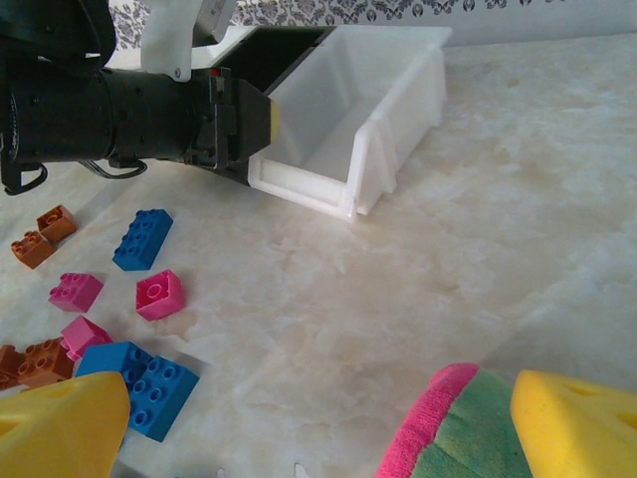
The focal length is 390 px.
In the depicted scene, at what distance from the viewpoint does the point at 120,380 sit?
90 mm

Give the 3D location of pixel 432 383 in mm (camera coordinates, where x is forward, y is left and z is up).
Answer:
(194, -56, -70)

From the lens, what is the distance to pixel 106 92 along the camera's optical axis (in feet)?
0.73

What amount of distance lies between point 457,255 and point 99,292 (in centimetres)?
32.9

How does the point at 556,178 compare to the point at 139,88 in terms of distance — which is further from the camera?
the point at 556,178

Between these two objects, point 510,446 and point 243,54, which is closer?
point 510,446

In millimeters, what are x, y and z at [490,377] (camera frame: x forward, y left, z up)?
(175, -77, -61)

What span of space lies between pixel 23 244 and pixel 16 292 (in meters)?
0.05

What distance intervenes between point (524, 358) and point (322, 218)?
0.19 meters

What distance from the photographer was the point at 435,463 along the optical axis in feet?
0.49

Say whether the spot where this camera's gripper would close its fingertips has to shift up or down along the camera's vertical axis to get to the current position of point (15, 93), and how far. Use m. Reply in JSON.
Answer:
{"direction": "up", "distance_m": 0.108}

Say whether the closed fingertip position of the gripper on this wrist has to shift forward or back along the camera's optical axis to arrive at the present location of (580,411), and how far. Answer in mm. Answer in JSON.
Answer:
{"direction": "back", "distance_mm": 22}

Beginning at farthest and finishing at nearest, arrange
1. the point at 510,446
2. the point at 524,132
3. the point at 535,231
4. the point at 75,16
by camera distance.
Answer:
the point at 524,132, the point at 535,231, the point at 75,16, the point at 510,446

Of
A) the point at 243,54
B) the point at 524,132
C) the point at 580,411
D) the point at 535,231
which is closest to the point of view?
the point at 580,411

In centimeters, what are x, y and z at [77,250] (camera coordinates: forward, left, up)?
(42.8, 26.7, -0.8)

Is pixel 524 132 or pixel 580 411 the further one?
pixel 524 132

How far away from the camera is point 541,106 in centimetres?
37.0

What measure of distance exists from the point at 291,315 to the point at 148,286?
0.13 metres

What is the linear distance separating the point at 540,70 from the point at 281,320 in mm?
369

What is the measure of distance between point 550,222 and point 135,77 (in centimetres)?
30.4

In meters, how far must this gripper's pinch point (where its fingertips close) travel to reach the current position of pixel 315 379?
0.18

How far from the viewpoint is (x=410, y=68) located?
1.020 feet

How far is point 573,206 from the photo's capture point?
0.29 metres

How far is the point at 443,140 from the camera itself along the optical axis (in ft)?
1.24

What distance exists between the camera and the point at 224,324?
1.024 ft

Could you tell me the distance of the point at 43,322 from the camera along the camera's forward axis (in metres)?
0.37

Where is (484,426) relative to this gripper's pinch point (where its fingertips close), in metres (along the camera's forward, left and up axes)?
(0.058, -0.064, -0.036)
